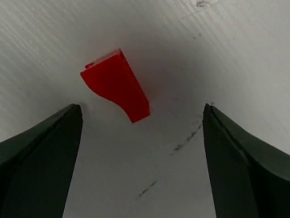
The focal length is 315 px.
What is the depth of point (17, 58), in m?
0.148
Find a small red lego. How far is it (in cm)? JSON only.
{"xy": [116, 86], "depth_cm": 14.0}
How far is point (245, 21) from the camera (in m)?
0.150
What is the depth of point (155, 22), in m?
0.148
